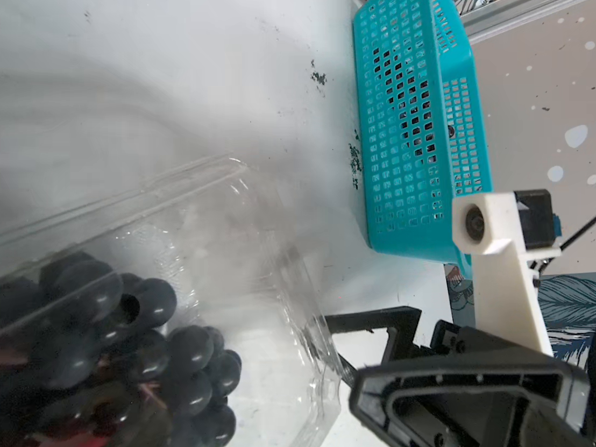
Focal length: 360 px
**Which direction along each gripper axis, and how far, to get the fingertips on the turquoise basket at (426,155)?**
right: 8.0cm / down: 2.4cm / forward: 27.2cm

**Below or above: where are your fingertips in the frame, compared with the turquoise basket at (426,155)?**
below

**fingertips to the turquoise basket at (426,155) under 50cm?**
yes

